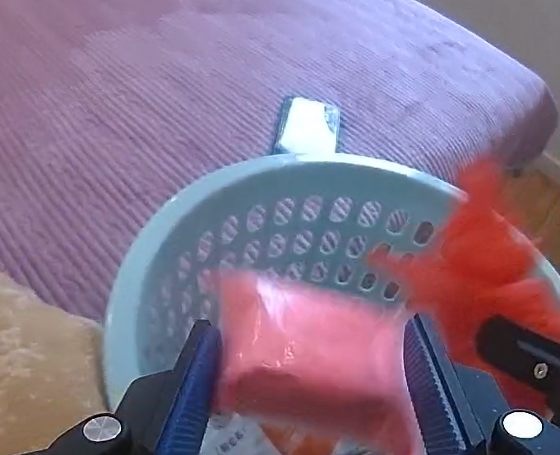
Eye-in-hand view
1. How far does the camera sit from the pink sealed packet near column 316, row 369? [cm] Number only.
11.4
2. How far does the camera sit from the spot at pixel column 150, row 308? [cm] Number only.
22.7
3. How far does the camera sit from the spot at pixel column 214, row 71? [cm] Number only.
69.4
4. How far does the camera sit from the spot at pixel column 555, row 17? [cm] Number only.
140.6
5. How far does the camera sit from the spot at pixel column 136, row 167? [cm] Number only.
52.6
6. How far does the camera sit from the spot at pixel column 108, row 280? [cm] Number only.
42.5
